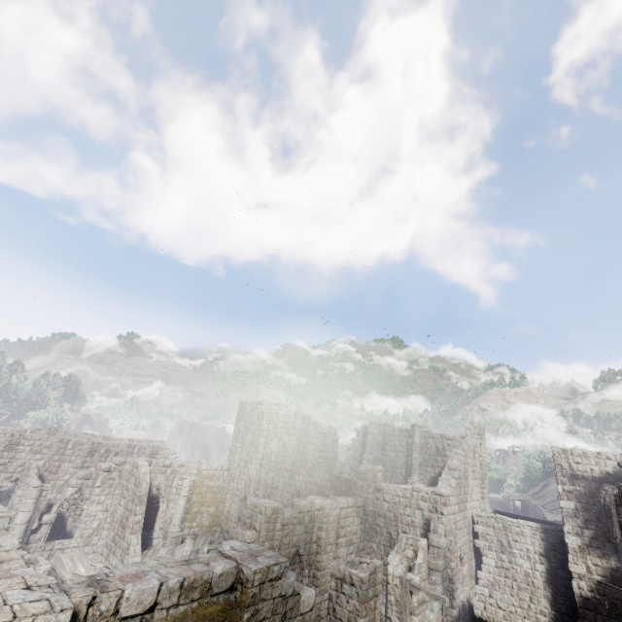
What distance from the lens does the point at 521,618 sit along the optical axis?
18422 mm

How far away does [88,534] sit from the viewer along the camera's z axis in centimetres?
2023

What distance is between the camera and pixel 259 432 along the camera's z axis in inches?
1157

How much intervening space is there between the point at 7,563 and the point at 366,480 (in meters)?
19.6

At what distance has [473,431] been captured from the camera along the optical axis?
2662cm

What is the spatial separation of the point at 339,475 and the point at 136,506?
1365cm

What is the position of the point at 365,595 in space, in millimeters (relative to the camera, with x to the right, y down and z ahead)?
(1788, 9255, 10125)

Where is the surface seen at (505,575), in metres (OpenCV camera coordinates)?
(12.23, 16.62, 19.52)

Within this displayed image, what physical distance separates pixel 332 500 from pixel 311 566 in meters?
3.21

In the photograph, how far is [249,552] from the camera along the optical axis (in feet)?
25.5

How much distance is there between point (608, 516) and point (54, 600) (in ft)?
81.3

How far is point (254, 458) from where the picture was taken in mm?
28578

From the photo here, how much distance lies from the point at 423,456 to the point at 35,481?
1123 inches

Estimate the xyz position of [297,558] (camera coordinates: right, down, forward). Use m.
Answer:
(-0.65, 12.32, 15.49)

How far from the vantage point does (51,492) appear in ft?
72.2

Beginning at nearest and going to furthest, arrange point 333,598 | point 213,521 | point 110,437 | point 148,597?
point 148,597 → point 333,598 → point 213,521 → point 110,437

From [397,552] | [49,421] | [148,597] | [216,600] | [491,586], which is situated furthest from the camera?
[49,421]

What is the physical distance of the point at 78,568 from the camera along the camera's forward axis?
17.8 m

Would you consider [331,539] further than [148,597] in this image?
Yes

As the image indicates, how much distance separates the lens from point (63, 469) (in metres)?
22.7

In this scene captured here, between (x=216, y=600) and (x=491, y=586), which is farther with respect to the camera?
(x=491, y=586)

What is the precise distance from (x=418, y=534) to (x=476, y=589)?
6418 millimetres

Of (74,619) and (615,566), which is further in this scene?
(615,566)
